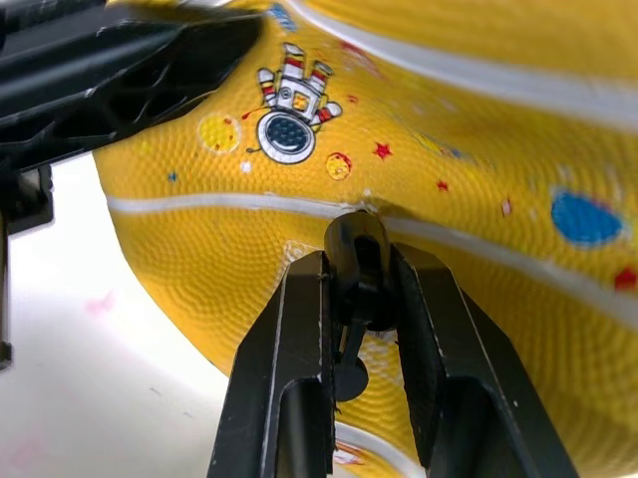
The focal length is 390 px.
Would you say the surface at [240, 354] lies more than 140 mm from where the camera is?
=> no
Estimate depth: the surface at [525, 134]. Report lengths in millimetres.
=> ~69 mm
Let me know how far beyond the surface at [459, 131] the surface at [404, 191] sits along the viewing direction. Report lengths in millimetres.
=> ~22 mm
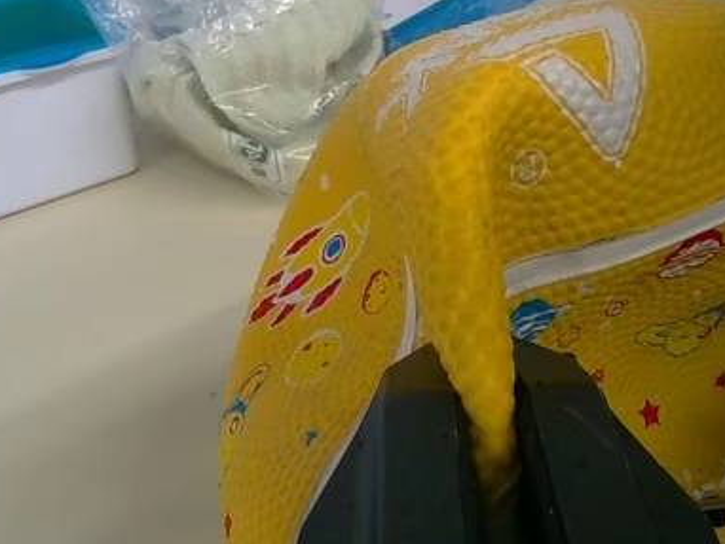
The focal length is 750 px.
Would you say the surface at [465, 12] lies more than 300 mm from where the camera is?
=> yes
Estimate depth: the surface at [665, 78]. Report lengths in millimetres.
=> ~104 mm
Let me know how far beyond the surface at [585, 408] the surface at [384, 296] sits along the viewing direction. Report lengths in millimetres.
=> ~37 mm
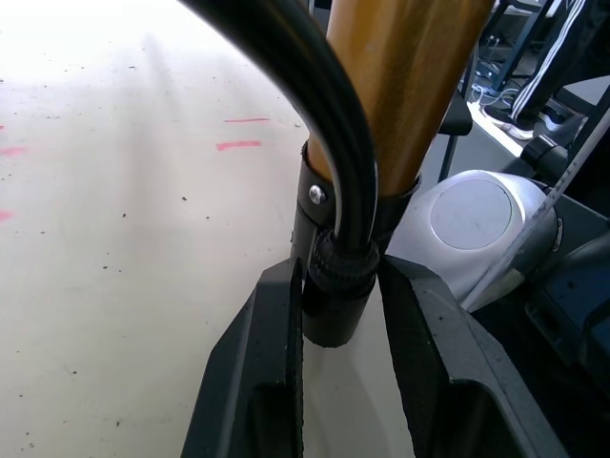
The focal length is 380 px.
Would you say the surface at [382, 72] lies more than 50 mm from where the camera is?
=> yes
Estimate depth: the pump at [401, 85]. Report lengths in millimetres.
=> ~67 mm
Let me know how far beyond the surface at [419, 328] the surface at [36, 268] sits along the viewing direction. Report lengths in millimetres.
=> ~40 mm
